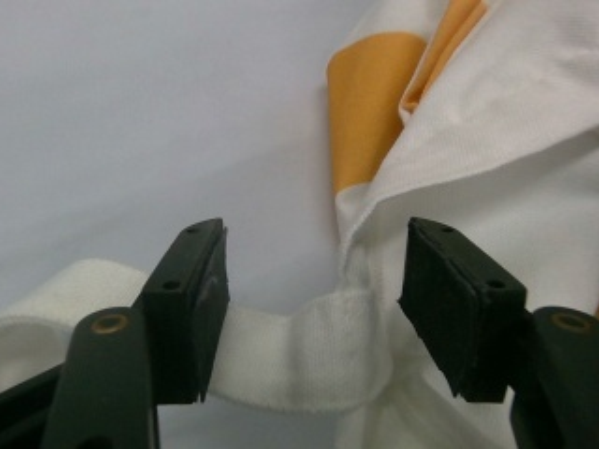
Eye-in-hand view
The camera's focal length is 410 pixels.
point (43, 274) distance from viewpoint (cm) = 13.5
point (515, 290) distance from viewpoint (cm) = 6.8
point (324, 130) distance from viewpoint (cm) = 18.6
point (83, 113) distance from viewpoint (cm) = 16.0
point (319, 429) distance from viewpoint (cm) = 13.3
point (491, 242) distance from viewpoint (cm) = 10.6
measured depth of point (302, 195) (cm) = 17.1
